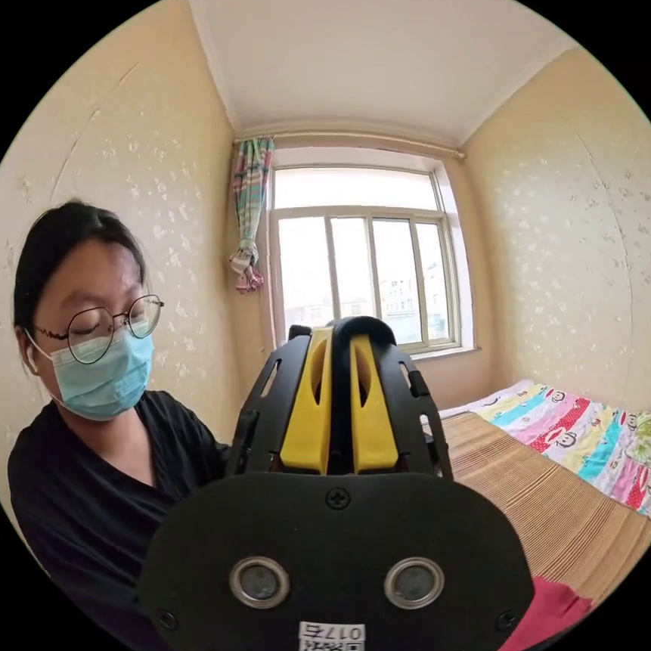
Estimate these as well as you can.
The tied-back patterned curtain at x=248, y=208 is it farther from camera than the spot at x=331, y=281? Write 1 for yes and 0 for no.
0
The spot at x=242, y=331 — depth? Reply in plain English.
The depth of the spot at x=242, y=331 is 1.59 m.
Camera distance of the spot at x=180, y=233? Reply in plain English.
Measured from the camera, the spot at x=180, y=233 is 0.92 m away.
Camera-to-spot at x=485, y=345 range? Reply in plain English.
The spot at x=485, y=345 is at a depth of 1.61 m.
